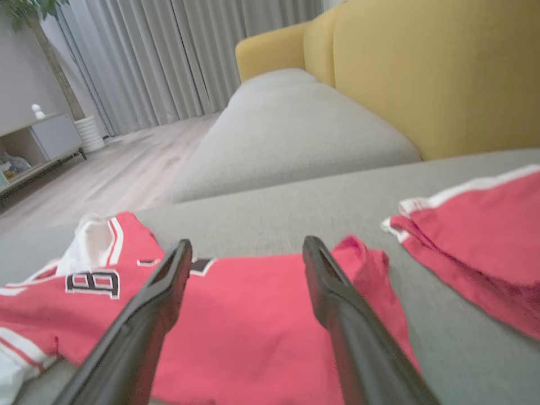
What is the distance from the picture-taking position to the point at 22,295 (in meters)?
0.25

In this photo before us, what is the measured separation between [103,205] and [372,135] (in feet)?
5.06

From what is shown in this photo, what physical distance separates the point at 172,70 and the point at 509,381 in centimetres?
397.6

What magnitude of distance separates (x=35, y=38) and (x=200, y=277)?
387.8 cm

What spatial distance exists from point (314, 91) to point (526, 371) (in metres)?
1.17

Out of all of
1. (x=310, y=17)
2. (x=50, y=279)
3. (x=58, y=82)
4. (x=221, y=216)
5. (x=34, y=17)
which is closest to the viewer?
(x=50, y=279)

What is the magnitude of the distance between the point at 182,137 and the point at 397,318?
9.299 ft

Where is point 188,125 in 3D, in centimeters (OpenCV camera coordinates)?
(-96.1, -90.3, 324.3)

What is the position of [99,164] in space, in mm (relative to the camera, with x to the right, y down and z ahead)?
(-1602, -361, 2487)

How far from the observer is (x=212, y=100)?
363.9 centimetres

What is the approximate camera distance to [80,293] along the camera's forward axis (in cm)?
23.8

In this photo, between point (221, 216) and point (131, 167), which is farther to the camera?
point (131, 167)

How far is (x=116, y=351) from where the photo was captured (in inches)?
2.33

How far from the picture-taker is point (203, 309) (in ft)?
0.63

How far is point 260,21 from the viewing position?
3283 millimetres

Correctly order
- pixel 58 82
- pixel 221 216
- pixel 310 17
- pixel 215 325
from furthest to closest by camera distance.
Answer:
pixel 310 17 > pixel 58 82 > pixel 221 216 > pixel 215 325

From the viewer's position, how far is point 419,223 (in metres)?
0.26

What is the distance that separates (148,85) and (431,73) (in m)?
3.71

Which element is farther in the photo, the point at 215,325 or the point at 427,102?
the point at 427,102

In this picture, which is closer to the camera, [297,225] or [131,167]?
[297,225]

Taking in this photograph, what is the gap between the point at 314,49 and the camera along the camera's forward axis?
1.92 metres

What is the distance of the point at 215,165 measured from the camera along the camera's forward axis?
65.2 centimetres

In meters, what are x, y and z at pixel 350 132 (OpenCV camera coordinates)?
(0.180, -0.156, 0.658)
